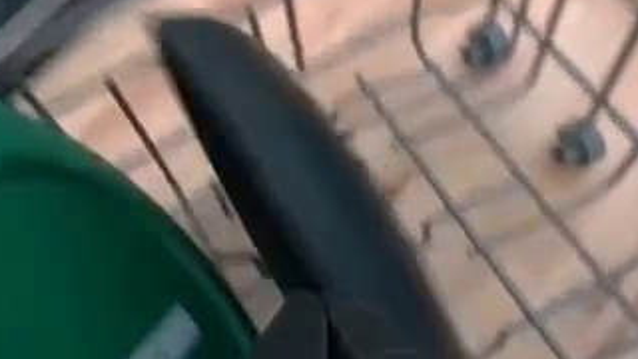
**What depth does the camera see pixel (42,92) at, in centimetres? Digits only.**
39.6

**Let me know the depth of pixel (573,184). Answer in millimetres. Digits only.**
360

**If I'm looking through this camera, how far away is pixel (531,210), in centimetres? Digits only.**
35.3

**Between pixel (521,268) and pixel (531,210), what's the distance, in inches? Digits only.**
1.3

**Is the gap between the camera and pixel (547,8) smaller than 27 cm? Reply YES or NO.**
NO

